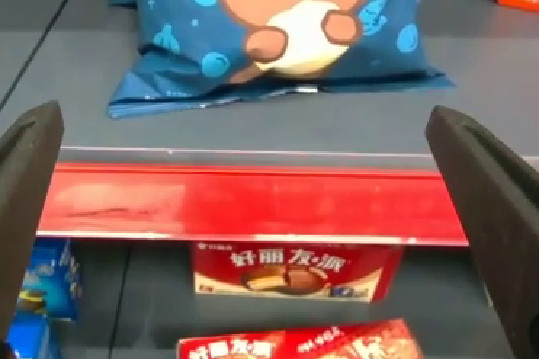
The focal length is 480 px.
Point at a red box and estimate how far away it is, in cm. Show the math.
Location: (343, 272)
Edge pixels: (193, 267), (393, 274)
Apparent size = √((393 - 193)² + (274 - 267)²) = 200 px
Real size ≈ 25.7 cm
Depth = focal length × real size / apparent size = 480 × 25.7 / 200 = 61.7 cm
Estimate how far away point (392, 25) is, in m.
0.276
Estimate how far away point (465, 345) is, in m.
0.592
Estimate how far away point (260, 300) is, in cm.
63.3
